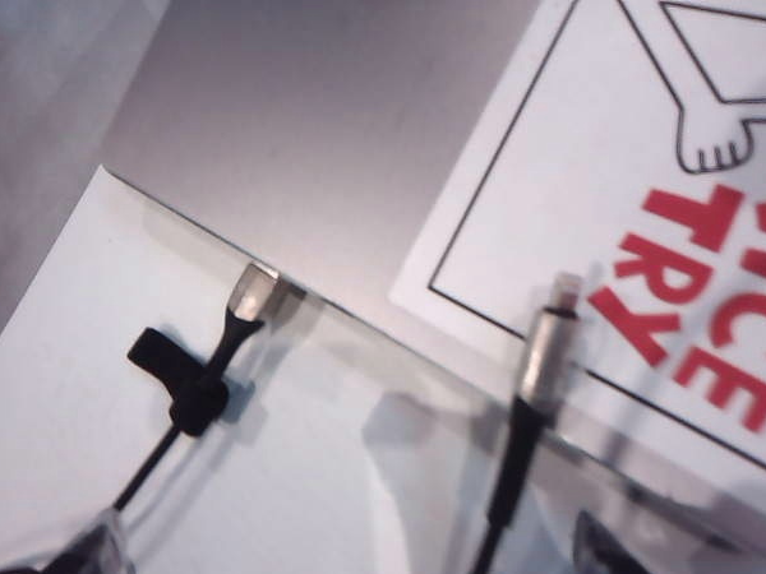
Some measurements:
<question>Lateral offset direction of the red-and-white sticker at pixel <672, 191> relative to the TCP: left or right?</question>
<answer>right</answer>
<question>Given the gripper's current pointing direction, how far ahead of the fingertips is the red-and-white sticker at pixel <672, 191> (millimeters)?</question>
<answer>46 mm</answer>
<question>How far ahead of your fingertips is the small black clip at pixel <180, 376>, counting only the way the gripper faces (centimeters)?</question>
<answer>8.5 cm</answer>
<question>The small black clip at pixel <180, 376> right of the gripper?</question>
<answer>no</answer>
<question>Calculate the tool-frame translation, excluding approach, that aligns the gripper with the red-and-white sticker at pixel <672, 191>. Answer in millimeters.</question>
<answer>63 mm right / 44 mm up</answer>
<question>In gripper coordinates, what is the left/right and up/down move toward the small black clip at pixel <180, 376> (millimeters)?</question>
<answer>59 mm left / 29 mm down</answer>
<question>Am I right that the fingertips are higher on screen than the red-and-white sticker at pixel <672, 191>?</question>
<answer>no</answer>
